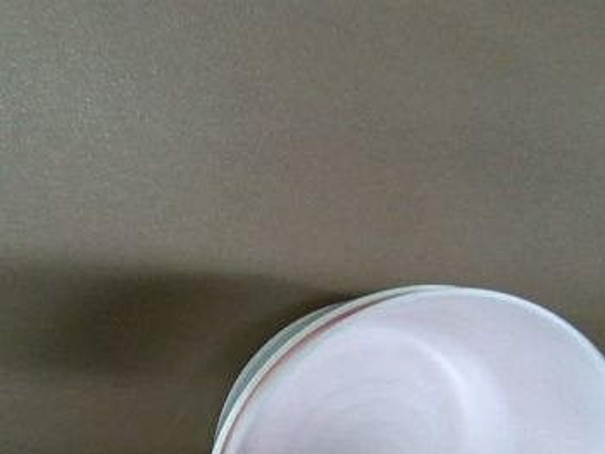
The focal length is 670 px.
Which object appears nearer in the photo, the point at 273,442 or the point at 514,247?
the point at 273,442

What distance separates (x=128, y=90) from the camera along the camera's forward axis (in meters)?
0.187

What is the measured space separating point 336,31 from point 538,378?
0.114 meters

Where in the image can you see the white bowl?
(245, 389)

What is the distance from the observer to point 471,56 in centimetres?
21.9

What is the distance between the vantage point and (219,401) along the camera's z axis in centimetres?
20.0

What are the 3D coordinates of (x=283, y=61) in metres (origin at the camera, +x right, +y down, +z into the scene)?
(-0.006, -0.048, 0.200)

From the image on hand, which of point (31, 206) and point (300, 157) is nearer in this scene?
point (31, 206)

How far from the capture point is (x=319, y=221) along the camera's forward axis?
206 mm

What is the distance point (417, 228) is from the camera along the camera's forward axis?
21.7 cm

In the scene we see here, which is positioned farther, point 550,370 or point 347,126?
point 347,126

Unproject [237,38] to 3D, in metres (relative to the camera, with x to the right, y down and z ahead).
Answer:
(-0.019, -0.054, 0.196)

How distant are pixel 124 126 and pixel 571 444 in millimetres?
149

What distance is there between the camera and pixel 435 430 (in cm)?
19.7

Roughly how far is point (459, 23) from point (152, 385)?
14.6 cm

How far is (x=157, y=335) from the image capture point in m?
0.193

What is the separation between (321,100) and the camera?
20.4 cm

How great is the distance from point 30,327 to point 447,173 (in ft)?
0.445
